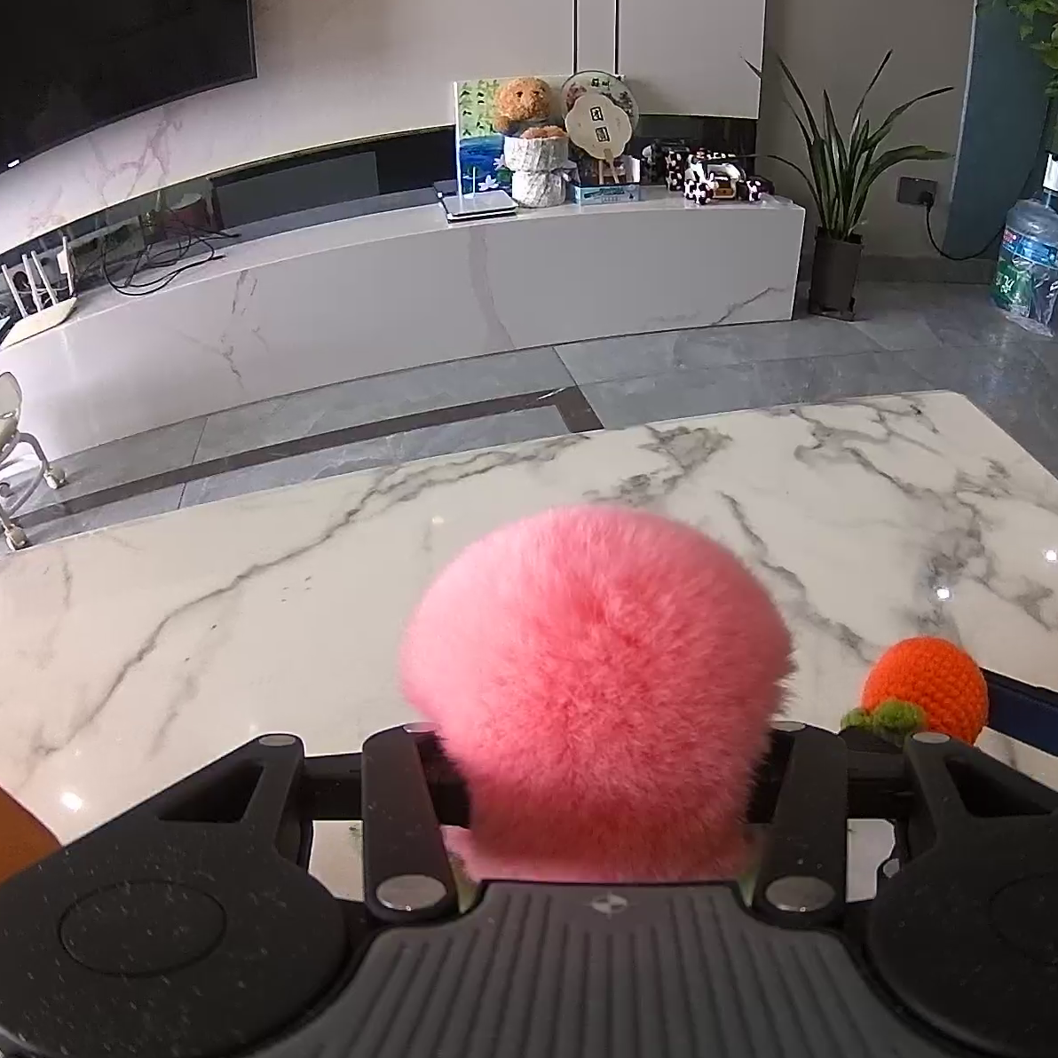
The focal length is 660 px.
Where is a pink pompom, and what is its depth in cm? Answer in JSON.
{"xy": [596, 664], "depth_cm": 9.5}
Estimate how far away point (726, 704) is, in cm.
9.7
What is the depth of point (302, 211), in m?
1.267
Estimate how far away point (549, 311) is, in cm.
136.8
